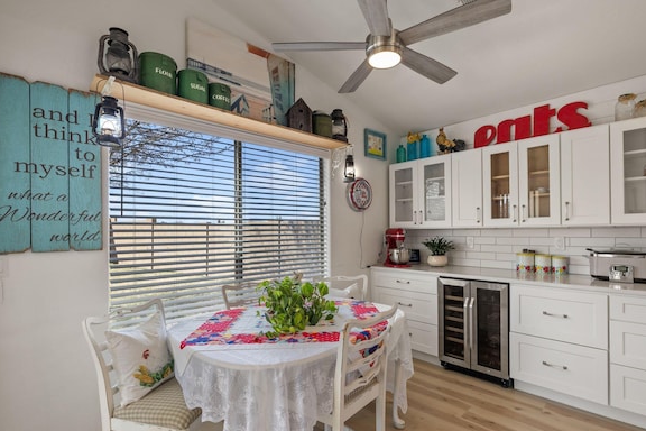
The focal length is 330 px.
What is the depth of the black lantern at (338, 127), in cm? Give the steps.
Edge pixels: (338, 108), (340, 141)
Actual span ≈ 29.4 cm
Span in the image = sqrt((340 - 338)^2 + (141 - 108)^2) = 33 px
Depth = focal length * actual span / span in the image = 330 * 29.4 / 33 = 294.0 cm
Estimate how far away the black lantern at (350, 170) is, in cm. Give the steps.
Edge pixels: (350, 154), (349, 182)
Actual span ≈ 23.4 cm
Span in the image = sqrt((350 - 349)^2 + (182 - 154)^2) = 28 px
Depth = focal length * actual span / span in the image = 330 * 23.4 / 28 = 275.8 cm
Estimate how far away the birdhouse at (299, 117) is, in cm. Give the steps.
Edge pixels: (300, 97), (300, 130)
Actual span ≈ 28.0 cm
Span in the image = 130 - 97 = 33 px
Depth = focal length * actual span / span in the image = 330 * 28.0 / 33 = 280.0 cm
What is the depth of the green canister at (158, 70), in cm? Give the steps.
Edge pixels: (158, 52), (158, 91)
Actual span ≈ 23.5 cm
Span in the image = 91 - 52 = 39 px
Depth = focal length * actual span / span in the image = 330 * 23.5 / 39 = 198.8 cm
